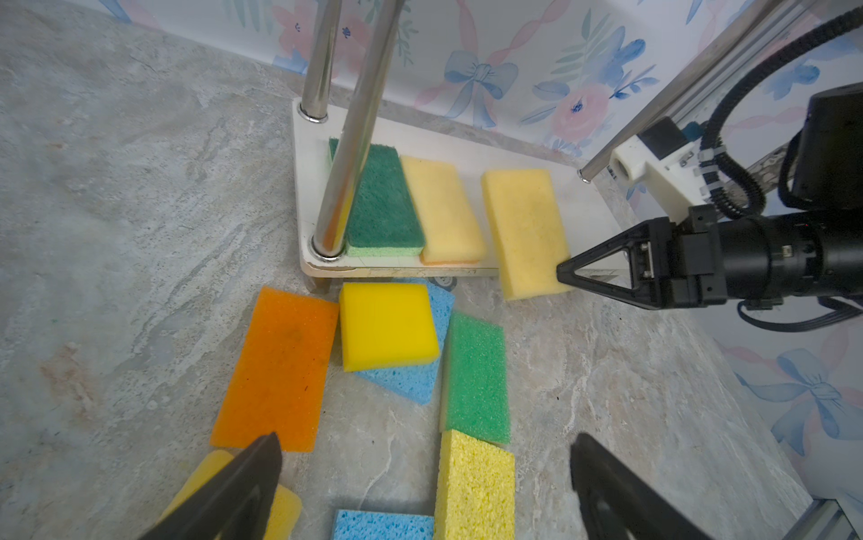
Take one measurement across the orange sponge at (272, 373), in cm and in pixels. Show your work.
True size ≈ 6.6 cm
Opposite edges: (236, 365), (323, 386)
Size in the image = √((323 - 236)² + (386 - 365)²) = 89 px
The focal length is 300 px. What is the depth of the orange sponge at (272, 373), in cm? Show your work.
Depth = focal length · true size / size in the image = 300 · 6.6 / 89 = 22.2 cm
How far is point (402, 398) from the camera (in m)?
0.287
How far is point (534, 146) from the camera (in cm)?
66.7
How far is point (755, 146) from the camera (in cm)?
61.0
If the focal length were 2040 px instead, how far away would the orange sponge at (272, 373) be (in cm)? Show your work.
Depth = focal length · true size / size in the image = 2040 · 6.6 / 89 = 151.3 cm
